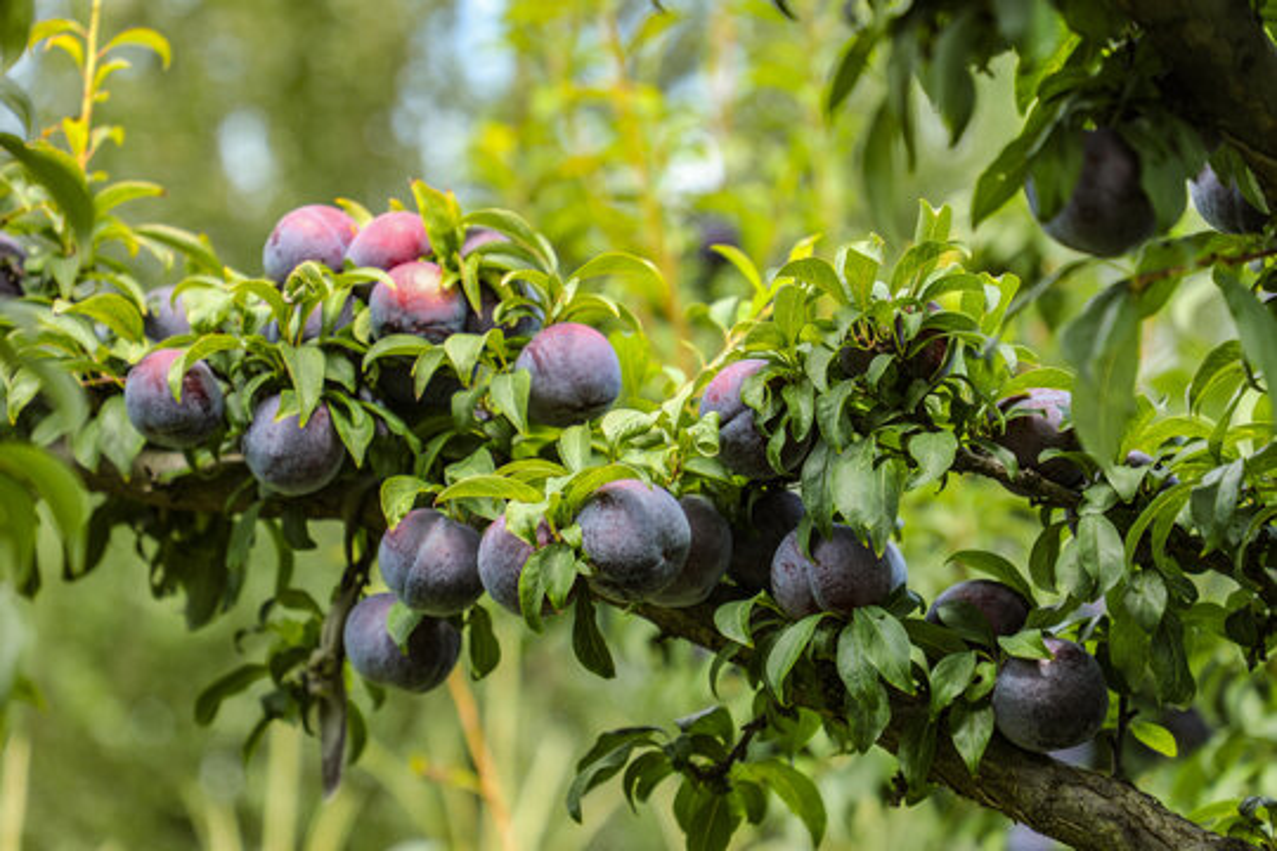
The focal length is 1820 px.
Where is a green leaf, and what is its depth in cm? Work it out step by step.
Pixel: (1105, 369)
Edges: (1100, 462), (1110, 287)
Size in pixels = √((1110 − 1100)² + (462 − 287)²) = 175 px
Real size ≈ 6.5 cm
Distance = focal length × real size ÷ size in pixels = 1820 × 6.5 ÷ 175 = 67.6 cm
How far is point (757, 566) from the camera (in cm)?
93.9
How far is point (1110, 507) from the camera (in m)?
0.843
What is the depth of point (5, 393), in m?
0.950
